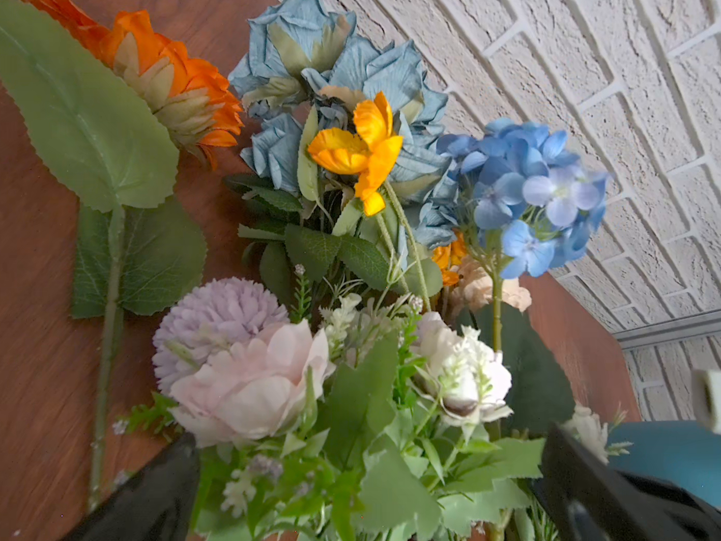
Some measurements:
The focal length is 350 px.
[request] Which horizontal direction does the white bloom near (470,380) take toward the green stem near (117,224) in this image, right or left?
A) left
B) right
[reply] A
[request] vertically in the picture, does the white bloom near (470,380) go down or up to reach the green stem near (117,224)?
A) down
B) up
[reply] B
